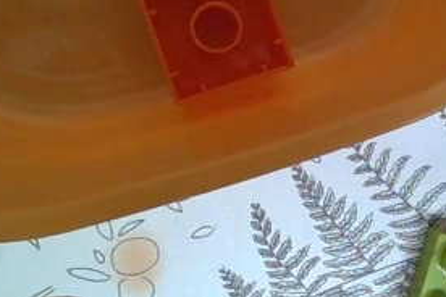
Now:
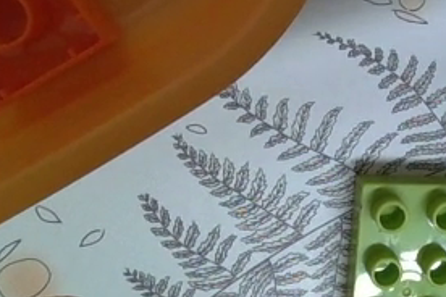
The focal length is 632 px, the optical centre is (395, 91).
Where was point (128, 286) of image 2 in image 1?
[219, 283]
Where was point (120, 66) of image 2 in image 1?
[286, 89]
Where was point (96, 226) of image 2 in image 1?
[209, 222]
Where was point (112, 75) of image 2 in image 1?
[281, 93]
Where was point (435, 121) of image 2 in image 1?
out of view
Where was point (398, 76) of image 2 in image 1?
out of view
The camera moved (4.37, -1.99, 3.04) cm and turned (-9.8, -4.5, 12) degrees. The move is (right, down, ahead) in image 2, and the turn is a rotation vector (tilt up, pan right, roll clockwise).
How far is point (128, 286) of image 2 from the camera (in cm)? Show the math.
Match in image 1: (219, 283)
Lens distortion: small
With the camera's turn undone = (219, 283) rotated by (9.8, 4.5, -12) degrees = (307, 193)
Shift in x = 307 - 128 = 179 px
Pixels from centre = 307 - 395 = -88 px
Depth = (focal length * move right - pixels from centre * move ahead) / shift = (632 * 4.37 - (-88) * 3.04) / 179 = (2761.84 - (-267.52)) / 179 = 3029.36 / 179 = 16.9 cm
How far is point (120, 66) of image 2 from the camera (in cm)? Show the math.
Match in image 1: (286, 89)
Lens distortion: small
With the camera's turn undone = (286, 89) rotated by (9.8, 4.5, -12) degrees = (326, -1)
Shift in x = 326 - 120 = 206 px
Pixels from centre = 326 - 395 = -69 px
Depth = (focal length * move right - pixels from centre * move ahead) / shift = (632 * 4.37 - (-69) * 3.04) / 206 = (2761.84 - (-209.76)) / 206 = 2971.6 / 206 = 14.4 cm
